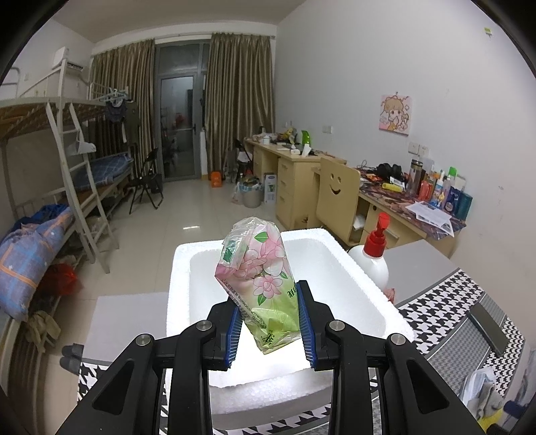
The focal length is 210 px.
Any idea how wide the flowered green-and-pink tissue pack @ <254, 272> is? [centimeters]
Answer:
3.4 cm
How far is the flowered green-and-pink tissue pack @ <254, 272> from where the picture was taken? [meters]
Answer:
0.101 m
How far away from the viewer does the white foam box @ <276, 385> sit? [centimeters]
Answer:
9.5 cm
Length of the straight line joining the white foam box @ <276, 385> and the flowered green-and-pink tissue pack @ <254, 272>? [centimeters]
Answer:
7.0 cm
